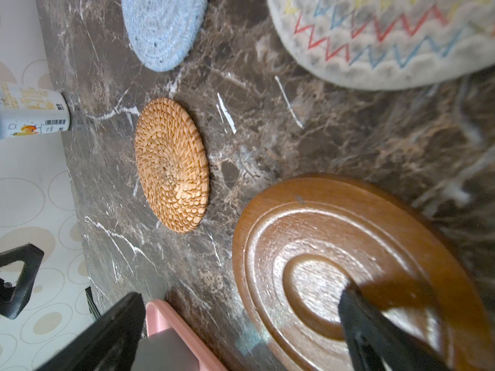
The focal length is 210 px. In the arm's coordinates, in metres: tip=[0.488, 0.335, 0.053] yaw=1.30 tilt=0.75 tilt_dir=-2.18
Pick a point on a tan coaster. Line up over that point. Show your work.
Tan coaster: pixel (171, 161)
Going straight down, the gripper lands at: (272, 272)
Error right in the picture ≈ -0.100 m
Error up in the picture ≈ 0.048 m
Picture right, in the arm's axes = (cos(yaw), sin(yaw)) = (cos(1.30), sin(1.30)) = (0.267, 0.964)
Picture up, in the arm's axes = (-sin(yaw), cos(yaw)) = (-0.964, 0.267)
Move = error right × picture right + error up × picture up = -0.100 × (0.267, 0.964) + 0.048 × (-0.964, 0.267) = (-0.073, -0.084) m
Target = tip + move = (0.488, 0.335) + (-0.073, -0.084) = (0.415, 0.251) m
Distance to move = √((-0.073)² + (-0.084)²) = 0.111 m
Lined up to begin with (within 0.02 m)? 0.111 ≥ 0.02, so no
